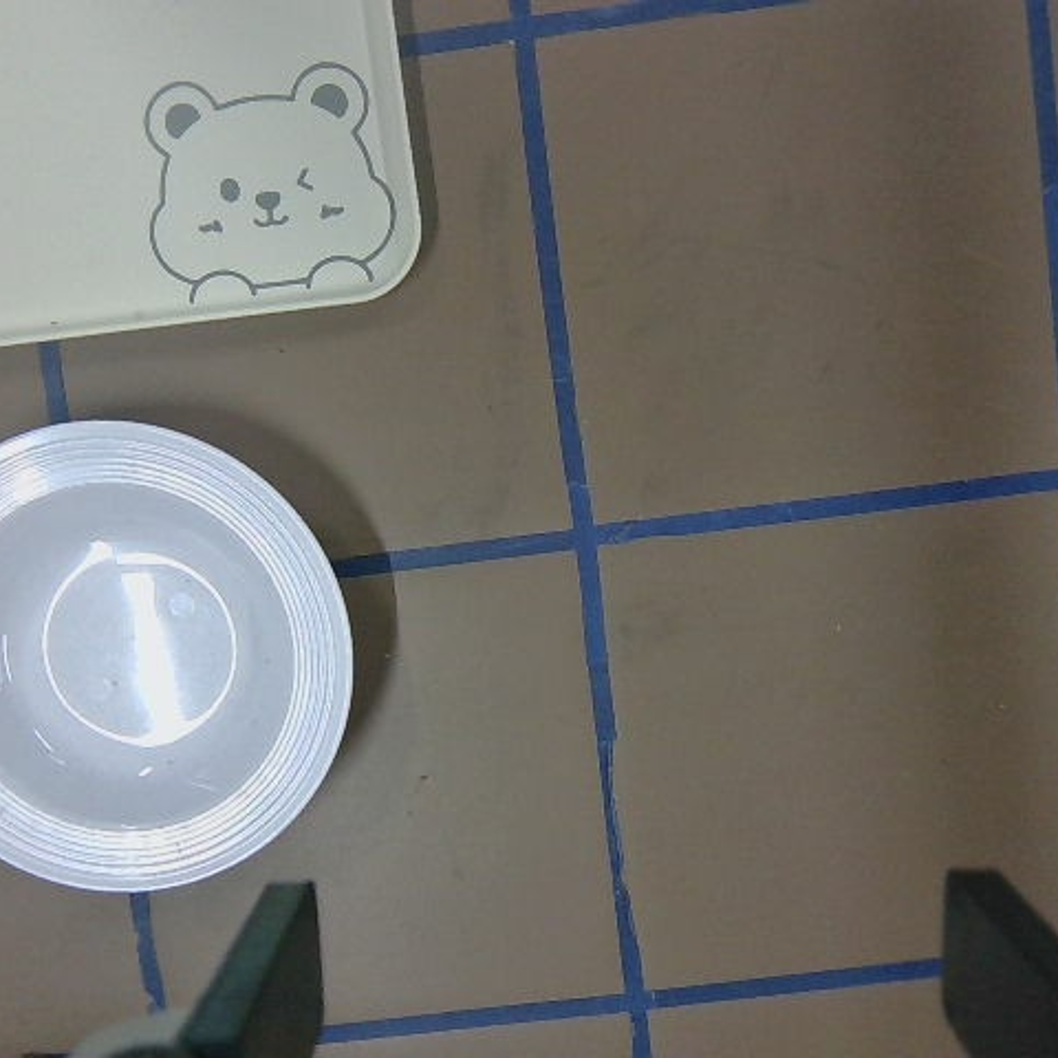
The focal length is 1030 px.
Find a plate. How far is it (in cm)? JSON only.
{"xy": [115, 651], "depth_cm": 49.8}
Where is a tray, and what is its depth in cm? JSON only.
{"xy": [91, 166], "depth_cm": 47.8}
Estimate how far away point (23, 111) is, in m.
0.476
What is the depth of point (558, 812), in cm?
51.0
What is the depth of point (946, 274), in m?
0.480
